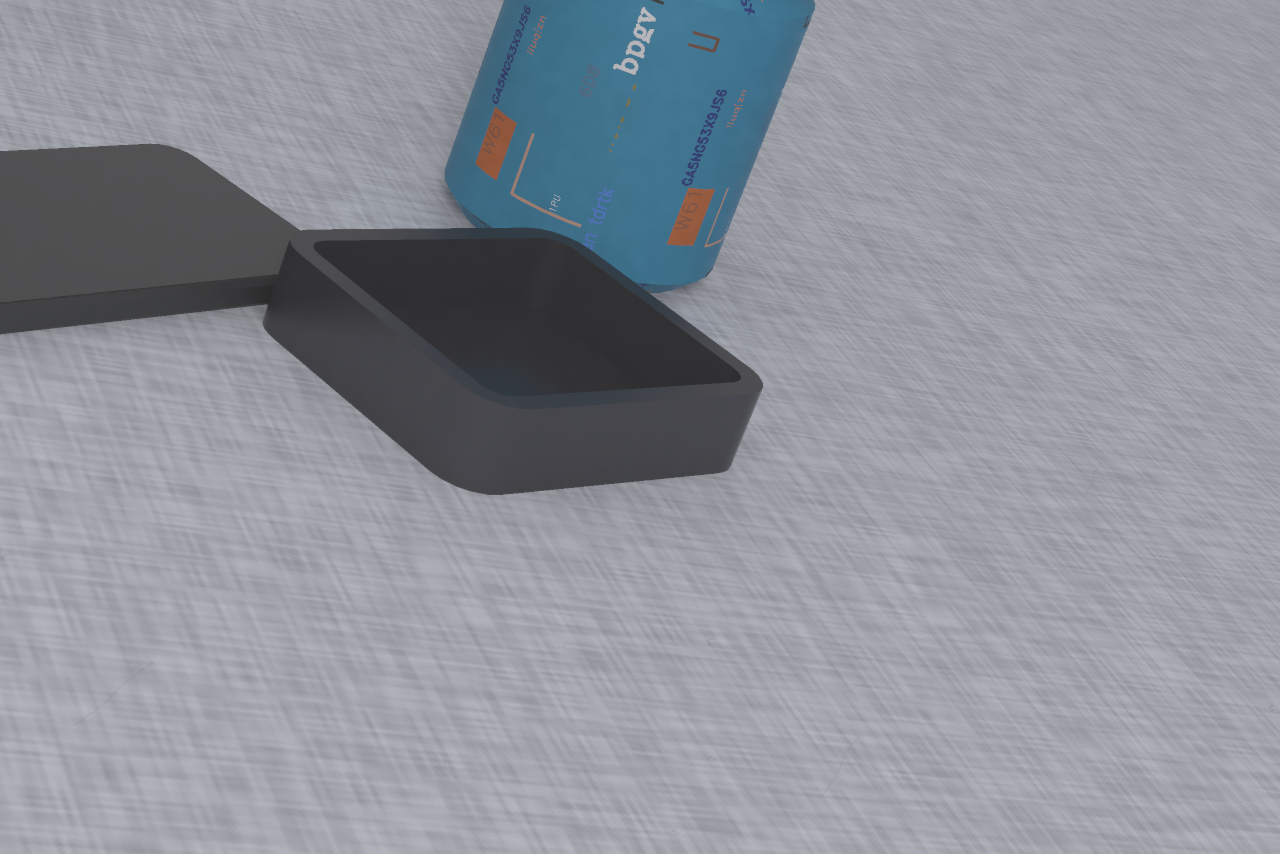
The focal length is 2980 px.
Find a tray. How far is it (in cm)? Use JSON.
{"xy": [511, 344], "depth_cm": 76.7}
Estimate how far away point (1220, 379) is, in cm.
95.5
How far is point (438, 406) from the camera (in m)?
0.686
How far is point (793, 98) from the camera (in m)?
1.071
